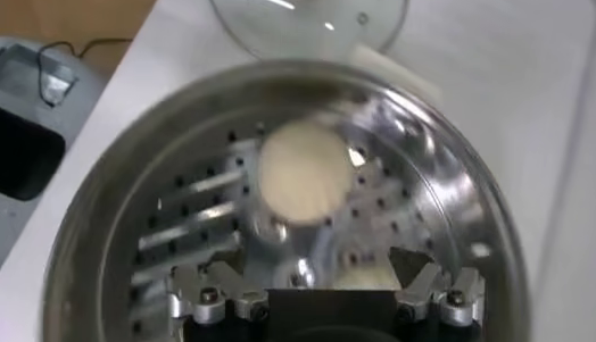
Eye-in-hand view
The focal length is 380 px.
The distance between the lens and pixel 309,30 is fifty centimetres.
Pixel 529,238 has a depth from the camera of fifty centimetres.
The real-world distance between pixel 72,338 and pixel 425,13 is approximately fifty-six centimetres.
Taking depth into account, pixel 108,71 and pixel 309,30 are ninety-five centimetres apart.
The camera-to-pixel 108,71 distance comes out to one hundred twenty centimetres.
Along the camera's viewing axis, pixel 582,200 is forty-nine centimetres out.
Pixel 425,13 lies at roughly fifty-four centimetres from the camera.
